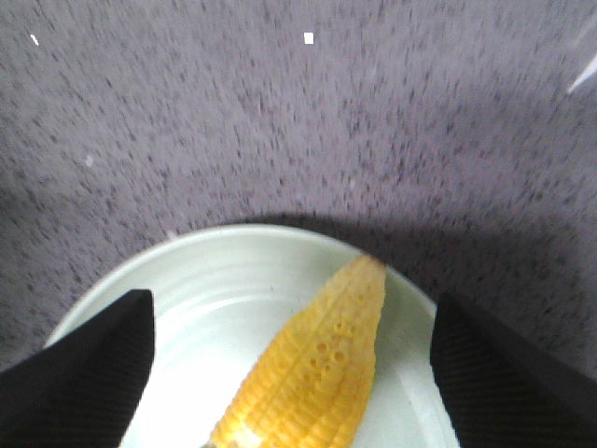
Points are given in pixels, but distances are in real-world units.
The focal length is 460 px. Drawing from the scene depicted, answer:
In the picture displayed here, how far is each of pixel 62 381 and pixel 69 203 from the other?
16.3 cm

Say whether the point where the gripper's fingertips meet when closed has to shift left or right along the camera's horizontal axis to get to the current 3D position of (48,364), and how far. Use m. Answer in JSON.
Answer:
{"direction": "left", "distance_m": 0.043}

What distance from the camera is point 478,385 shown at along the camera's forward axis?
0.314ft

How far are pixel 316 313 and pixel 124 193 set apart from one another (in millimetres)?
112

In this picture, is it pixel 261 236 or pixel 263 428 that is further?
pixel 261 236

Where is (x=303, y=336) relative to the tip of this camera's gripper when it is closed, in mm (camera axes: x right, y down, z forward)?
(2, 13, 36)

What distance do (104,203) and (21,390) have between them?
0.15 m

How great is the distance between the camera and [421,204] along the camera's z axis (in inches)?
7.72

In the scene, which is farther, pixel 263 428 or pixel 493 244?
pixel 493 244

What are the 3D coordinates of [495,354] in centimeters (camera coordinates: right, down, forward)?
(3.8, 2.7, 8.9)

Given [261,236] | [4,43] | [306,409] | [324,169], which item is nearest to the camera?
[306,409]

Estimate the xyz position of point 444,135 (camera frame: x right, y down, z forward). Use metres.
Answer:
(0.063, -0.032, 0.201)

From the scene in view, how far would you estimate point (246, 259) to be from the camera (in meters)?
0.18

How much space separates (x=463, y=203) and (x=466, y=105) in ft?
0.14

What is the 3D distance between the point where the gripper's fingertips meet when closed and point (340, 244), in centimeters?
5.5

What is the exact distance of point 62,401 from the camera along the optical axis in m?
0.07

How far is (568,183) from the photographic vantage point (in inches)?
7.61

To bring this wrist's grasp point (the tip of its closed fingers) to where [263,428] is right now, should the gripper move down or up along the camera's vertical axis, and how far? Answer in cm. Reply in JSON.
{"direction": "down", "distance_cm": 4.1}

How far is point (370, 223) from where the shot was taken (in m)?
0.20

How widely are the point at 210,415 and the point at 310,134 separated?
0.416 feet

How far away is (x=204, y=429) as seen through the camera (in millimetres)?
193

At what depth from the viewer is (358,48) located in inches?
8.35

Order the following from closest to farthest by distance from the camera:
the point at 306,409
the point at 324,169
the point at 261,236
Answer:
the point at 306,409 < the point at 261,236 < the point at 324,169

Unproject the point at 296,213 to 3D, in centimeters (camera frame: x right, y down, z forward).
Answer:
(-0.1, 0.1, 20.0)

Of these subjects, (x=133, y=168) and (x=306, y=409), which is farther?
(x=133, y=168)

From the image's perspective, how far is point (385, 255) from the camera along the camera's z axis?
195mm
